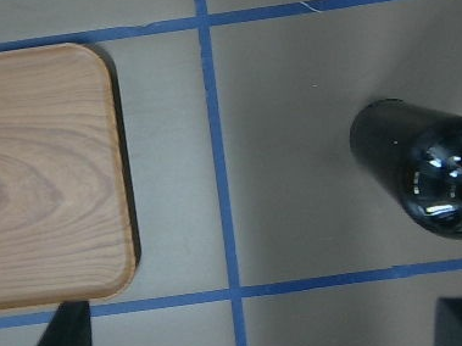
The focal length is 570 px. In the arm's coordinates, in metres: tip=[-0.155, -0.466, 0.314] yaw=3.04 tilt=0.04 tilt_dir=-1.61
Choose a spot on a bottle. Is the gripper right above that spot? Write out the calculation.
Bottle: pixel (451, 169)
Where the gripper would land: (233, 148)
Error right in the image ≈ 0.118 m
Error up in the image ≈ 0.011 m, ignoring height (the point only appears below the landing spot because of the viewpoint)
Image right, in the arm's axes = (cos(yaw), sin(yaw)) = (cos(3.04), sin(3.04)) = (-0.995, 0.101)
Image up, in the arm's axes = (-sin(yaw), cos(yaw)) = (-0.101, -0.995)
Move = error right × image right + error up × image up = 0.118 × (-0.995, 0.101) + 0.011 × (-0.101, -0.995) = (-0.119, 0.001) m
New position = tip + move = (-0.155, -0.466) + (-0.119, 0.001) = (-0.274, -0.465) m
Length of the move = √((-0.119)² + 0.001²) = 0.119 m
Lined up (within 0.02 m)? 0.119 ≥ 0.02, so no
